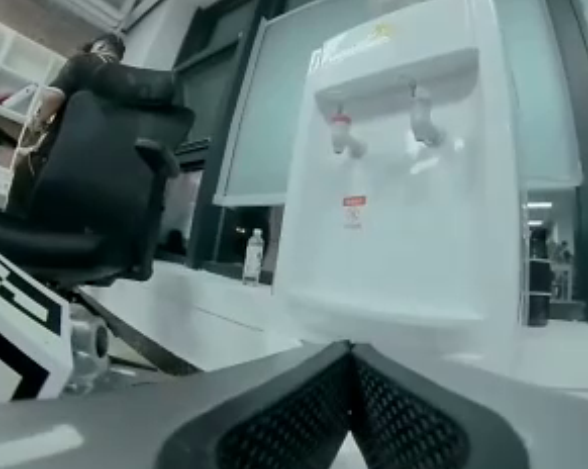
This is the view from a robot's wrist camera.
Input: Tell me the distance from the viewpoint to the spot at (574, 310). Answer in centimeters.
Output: 60.7
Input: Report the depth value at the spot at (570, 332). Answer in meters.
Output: 0.485
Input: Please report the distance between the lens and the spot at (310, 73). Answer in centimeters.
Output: 43.5
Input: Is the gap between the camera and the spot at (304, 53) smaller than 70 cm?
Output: No
